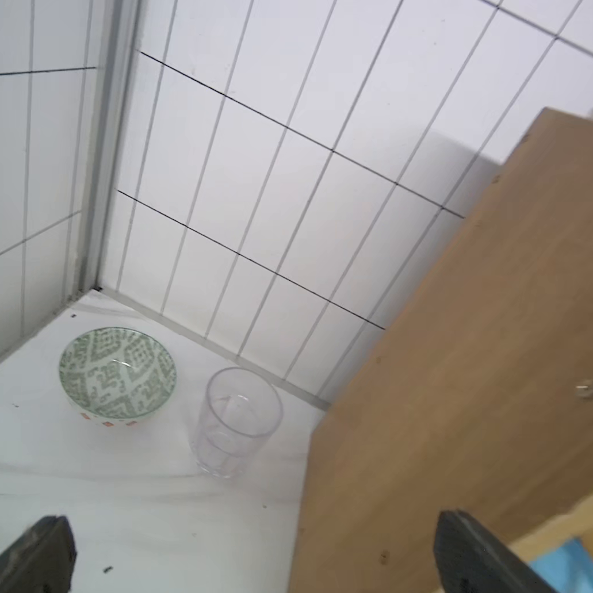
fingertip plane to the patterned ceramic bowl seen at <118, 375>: 0.308 m
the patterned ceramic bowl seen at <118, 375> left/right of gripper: Left
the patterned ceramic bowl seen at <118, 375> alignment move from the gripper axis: Left by 0.141 m, down by 0.182 m
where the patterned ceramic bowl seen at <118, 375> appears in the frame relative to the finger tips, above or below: Above
